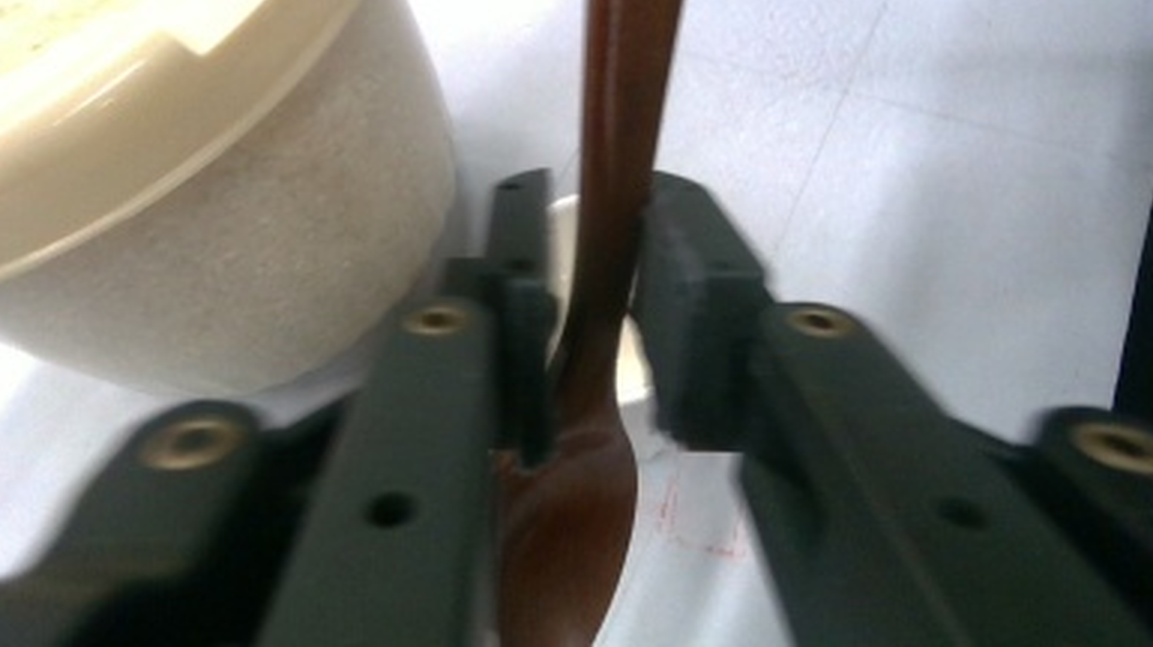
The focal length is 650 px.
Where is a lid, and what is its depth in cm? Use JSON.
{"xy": [55, 145], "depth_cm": 11.5}
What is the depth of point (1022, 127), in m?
0.25
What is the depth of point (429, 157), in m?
0.22
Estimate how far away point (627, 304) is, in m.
0.11
